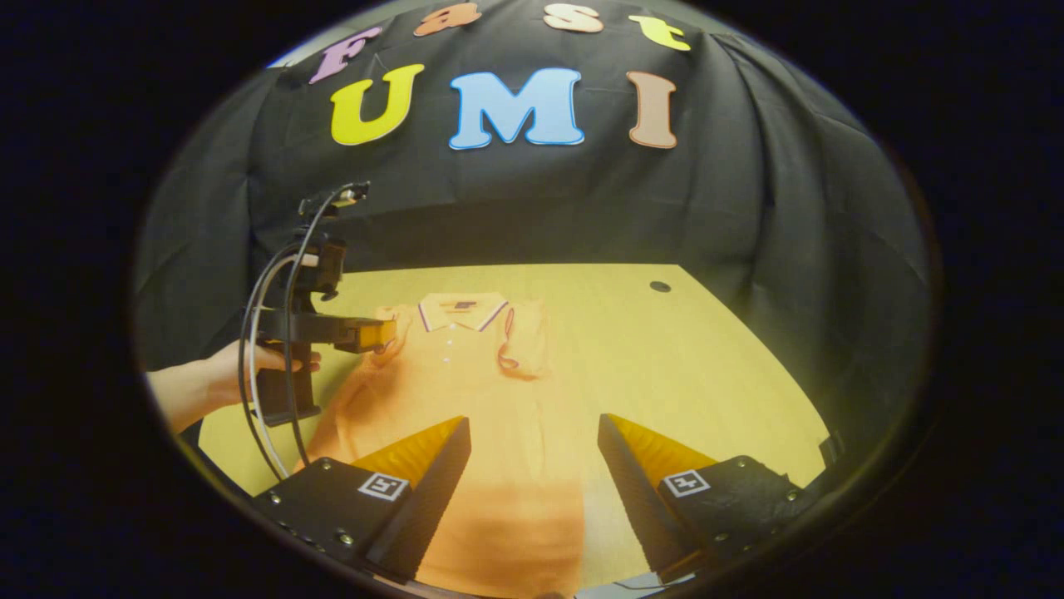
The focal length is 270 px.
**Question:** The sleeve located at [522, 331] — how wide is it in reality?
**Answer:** 7.3 centimeters

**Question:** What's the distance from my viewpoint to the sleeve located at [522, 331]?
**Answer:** 40.9 centimeters

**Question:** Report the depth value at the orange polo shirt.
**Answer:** 36.3 centimeters

